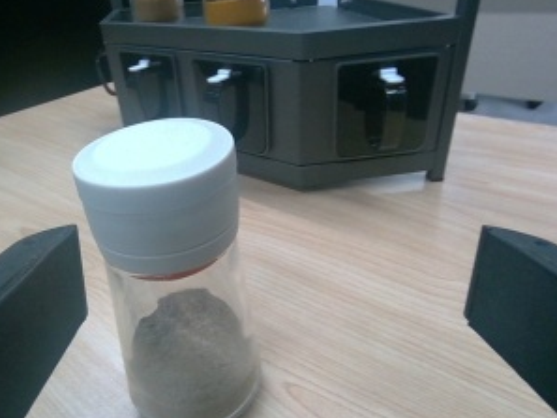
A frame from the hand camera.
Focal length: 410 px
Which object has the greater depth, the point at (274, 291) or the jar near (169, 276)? The point at (274, 291).
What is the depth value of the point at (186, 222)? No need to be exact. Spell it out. Fourteen centimetres.
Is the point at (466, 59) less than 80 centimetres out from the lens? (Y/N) Y.
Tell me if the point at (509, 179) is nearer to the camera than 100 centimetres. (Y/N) Y.
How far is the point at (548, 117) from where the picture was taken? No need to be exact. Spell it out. One hundred fifty-eight centimetres.
